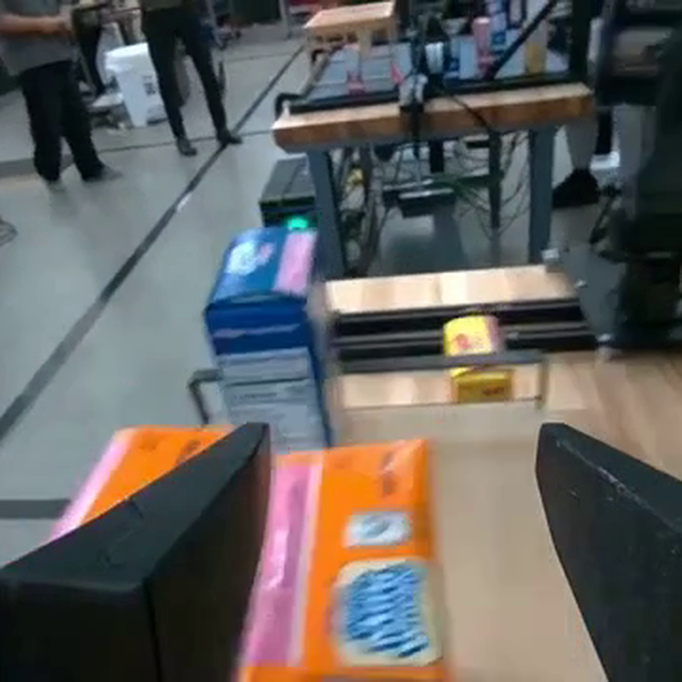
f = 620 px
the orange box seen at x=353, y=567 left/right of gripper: left
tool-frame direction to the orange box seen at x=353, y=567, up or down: down
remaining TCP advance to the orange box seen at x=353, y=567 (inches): 0.3
